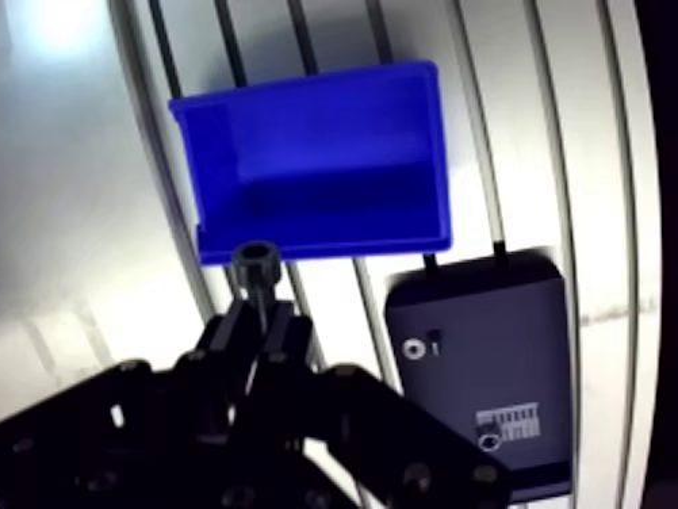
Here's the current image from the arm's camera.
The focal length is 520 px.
What's the camera's distance to the black tray near x=481, y=367? (in mm) Tell me briefly. The estimated depth of the black tray near x=481, y=367 from the camera is 377 mm.
Between pixel x=195, y=58 and the black tray near x=481, y=367, what's the distance? (in mm) Tell me briefly. Going straight from pixel x=195, y=58 to the black tray near x=481, y=367 covers 308 mm.
Pixel x=68, y=79 is how far from the camera? (in mm) Tell me briefly. From the viewpoint of this photo, pixel x=68, y=79 is 344 mm away.
